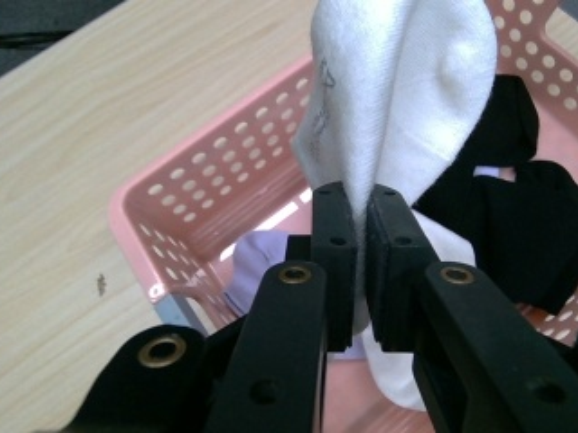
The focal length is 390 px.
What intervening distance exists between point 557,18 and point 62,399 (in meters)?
0.472

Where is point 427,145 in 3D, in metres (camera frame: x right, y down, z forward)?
(0.047, -0.024, 0.128)

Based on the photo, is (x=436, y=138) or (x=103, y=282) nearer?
(x=436, y=138)

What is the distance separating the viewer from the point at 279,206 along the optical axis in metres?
0.286

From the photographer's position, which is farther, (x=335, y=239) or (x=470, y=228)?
(x=470, y=228)

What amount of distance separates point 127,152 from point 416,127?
0.262m

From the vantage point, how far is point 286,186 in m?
0.289

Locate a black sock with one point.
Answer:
[522,217]

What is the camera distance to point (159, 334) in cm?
6.6

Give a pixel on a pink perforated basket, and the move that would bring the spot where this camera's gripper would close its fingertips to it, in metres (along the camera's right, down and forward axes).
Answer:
(215, 184), offset (-0.068, -0.023, 0.154)

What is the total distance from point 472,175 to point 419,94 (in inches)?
6.07

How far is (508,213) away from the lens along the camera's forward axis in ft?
0.773

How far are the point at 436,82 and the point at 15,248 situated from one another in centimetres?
32.6

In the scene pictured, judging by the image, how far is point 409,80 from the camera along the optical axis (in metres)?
0.120

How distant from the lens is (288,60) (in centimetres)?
32.9

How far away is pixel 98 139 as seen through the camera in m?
0.333

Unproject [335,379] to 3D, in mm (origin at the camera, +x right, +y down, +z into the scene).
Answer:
(30, 104, 247)

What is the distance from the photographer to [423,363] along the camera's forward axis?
0.255 ft

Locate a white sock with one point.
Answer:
(396,100)

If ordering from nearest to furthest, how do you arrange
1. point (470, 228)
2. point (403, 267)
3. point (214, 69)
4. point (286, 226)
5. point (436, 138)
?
1. point (403, 267)
2. point (436, 138)
3. point (470, 228)
4. point (286, 226)
5. point (214, 69)
